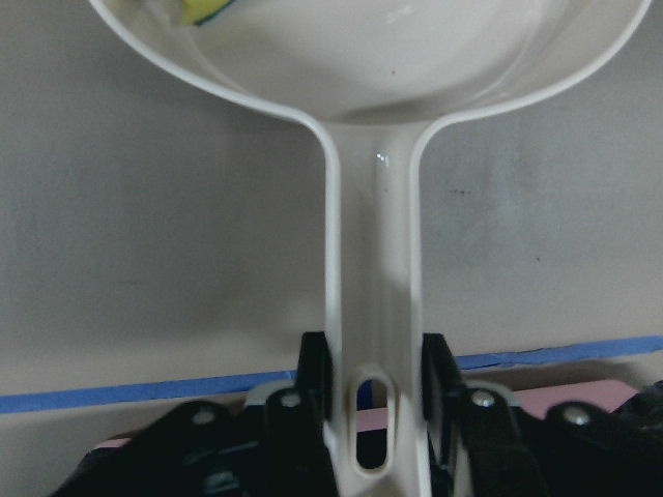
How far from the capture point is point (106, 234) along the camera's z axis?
22.0 cm

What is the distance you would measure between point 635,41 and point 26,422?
356 mm

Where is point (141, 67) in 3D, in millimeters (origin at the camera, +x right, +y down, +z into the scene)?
(-87, -81, 215)

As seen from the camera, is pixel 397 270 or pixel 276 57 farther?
pixel 276 57

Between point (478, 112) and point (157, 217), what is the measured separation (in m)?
0.147

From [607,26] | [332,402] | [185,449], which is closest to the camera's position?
[185,449]

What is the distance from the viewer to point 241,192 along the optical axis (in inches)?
8.90

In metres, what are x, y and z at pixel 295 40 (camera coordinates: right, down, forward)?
(-0.018, -0.092, 0.214)

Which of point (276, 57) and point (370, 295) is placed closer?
point (370, 295)

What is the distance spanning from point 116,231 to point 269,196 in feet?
0.236

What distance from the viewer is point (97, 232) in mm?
219

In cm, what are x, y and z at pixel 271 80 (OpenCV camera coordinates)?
(-2.8, -7.4, 21.2)

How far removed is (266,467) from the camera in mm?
89

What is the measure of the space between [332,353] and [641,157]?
21.1cm

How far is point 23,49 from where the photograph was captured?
20.7 centimetres

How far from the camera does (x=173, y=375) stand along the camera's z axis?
231 mm

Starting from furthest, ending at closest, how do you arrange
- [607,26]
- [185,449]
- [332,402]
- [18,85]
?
[18,85], [607,26], [332,402], [185,449]

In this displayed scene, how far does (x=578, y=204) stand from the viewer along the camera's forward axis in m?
0.251

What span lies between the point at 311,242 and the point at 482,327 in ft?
0.329

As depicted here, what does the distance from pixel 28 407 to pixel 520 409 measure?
0.729 ft

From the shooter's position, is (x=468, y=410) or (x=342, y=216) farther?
(x=342, y=216)

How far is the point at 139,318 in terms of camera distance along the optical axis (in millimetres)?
226

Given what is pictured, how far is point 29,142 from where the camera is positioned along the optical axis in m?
0.211
